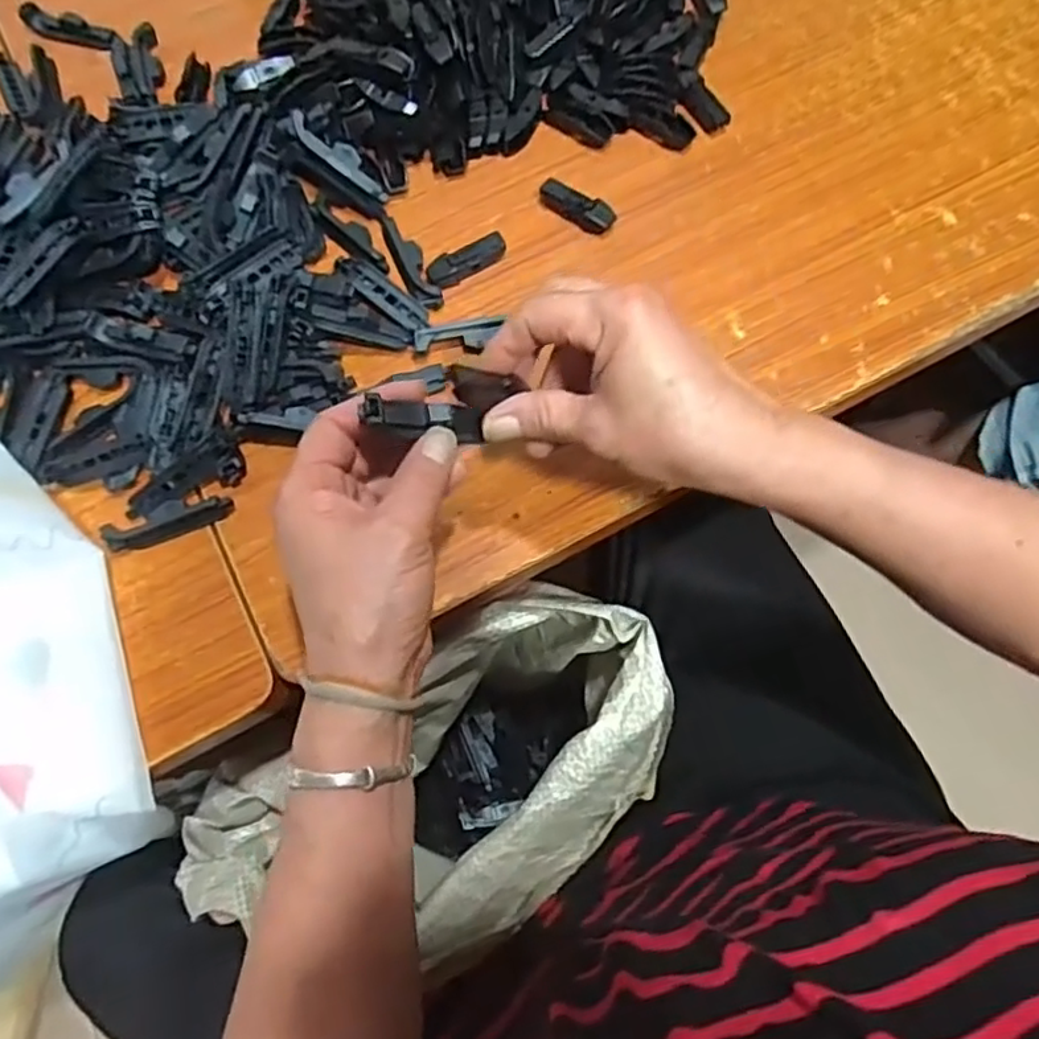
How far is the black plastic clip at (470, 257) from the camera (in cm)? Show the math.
Endpoints: (427, 280), (505, 242)
Actual size ≈ 5.6 cm
Apparent size = √((505 - 427)² + (280 - 242)²) = 87 px
Focal length ≈ 750 px
Depth = focal length × actual size / apparent size = 750 × 5.6 / 87 = 48.3 cm
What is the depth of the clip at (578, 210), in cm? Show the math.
Endpoints: (540, 185), (612, 227)
Actual size ≈ 5.4 cm
Apparent size = √((612 - 540)² + (227 - 185)²) = 83 px
Depth = focal length × actual size / apparent size = 750 × 5.4 / 83 = 48.8 cm
